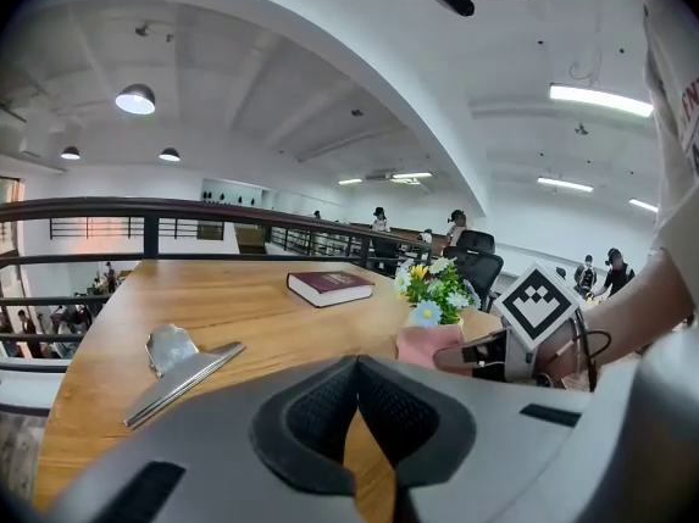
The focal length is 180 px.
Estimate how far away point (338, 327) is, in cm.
37.0
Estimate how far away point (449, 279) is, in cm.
29.9
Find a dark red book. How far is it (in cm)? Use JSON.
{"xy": [320, 288], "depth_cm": 44.5}
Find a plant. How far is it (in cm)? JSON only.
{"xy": [437, 293], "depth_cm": 29.1}
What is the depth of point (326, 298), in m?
0.448
